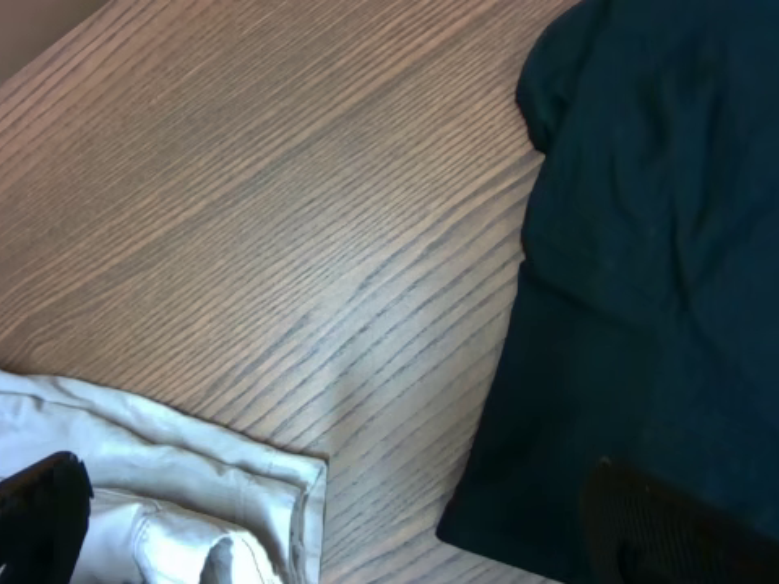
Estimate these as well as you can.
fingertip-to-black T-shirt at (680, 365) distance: 23.9 cm
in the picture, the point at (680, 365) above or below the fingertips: above
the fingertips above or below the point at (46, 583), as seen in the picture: above
